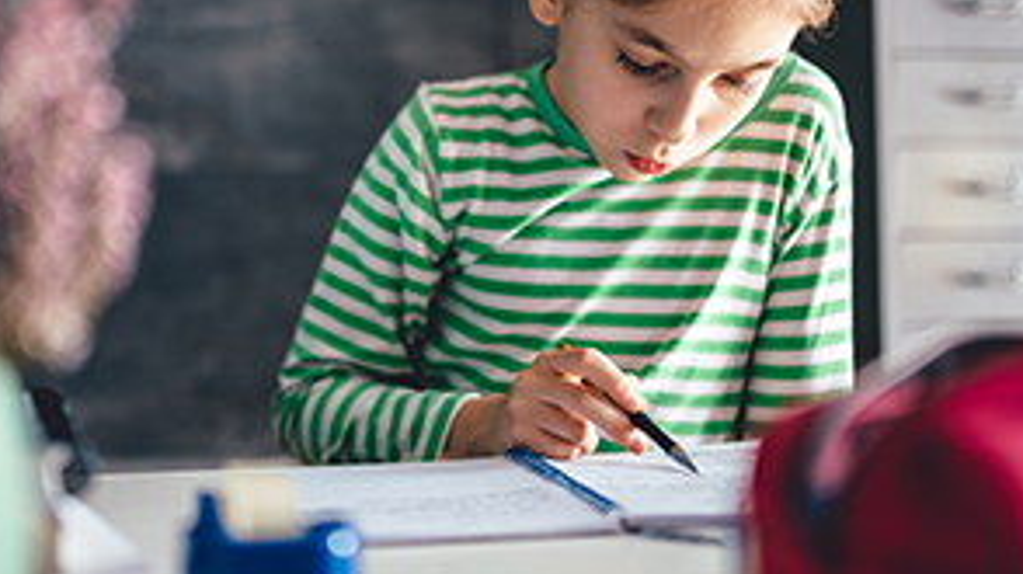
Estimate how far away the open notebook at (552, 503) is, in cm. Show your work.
Opposite edges: (298, 511), (748, 482)
Actual size ~ 23.9 cm
Size in the image = sqrt((748 - 298)**2 + (511 - 482)**2) = 451 px
Focal length ~ 1280 px
Distance = focal length * actual size / size in the image = 1280 * 23.9 / 451 = 67.8 cm
